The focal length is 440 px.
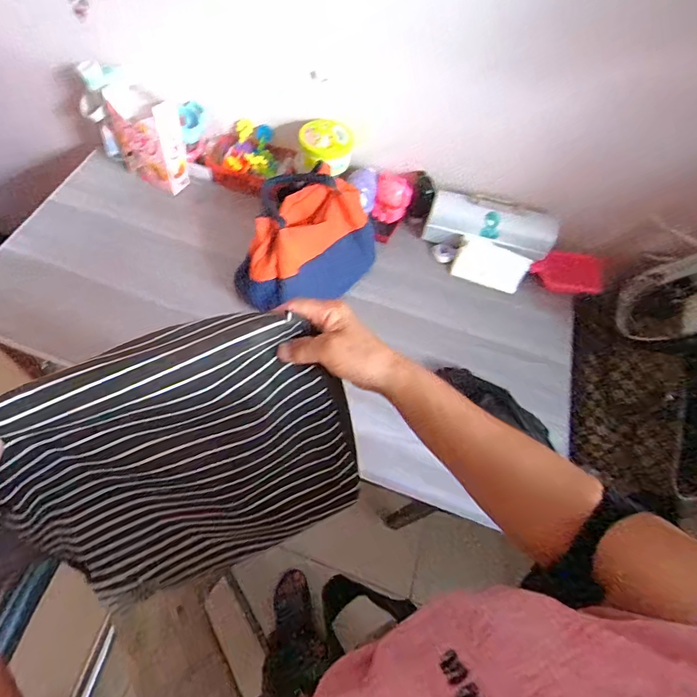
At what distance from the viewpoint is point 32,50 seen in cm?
89.9

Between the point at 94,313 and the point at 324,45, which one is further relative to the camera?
the point at 324,45

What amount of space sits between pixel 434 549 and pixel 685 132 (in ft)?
3.58

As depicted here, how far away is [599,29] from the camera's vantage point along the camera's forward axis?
0.63 m

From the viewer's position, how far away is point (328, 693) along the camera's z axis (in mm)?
336

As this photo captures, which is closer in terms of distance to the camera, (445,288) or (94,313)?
(94,313)

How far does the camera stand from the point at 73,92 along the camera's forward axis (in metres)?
0.86

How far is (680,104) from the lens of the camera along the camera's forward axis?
658 mm

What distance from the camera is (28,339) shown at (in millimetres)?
654

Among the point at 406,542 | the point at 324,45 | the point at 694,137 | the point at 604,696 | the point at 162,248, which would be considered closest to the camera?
the point at 604,696

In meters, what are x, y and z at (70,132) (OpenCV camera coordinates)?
(-0.693, -0.538, 0.981)

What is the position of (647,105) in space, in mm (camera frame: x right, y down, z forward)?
(439, -369, 702)

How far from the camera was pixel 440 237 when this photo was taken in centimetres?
86.1

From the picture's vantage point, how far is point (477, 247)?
2.751ft

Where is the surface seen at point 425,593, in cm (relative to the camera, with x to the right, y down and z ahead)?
(19.3, 65.4, 129.2)

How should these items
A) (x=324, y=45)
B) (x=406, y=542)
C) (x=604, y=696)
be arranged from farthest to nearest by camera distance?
1. (x=406, y=542)
2. (x=324, y=45)
3. (x=604, y=696)

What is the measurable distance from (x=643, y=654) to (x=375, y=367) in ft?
0.73

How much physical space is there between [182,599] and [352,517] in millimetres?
644

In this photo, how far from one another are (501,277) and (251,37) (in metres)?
0.75

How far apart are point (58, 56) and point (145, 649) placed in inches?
48.40

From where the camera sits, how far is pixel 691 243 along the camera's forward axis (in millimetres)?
771

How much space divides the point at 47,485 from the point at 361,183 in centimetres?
69.1

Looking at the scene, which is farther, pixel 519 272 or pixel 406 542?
pixel 406 542
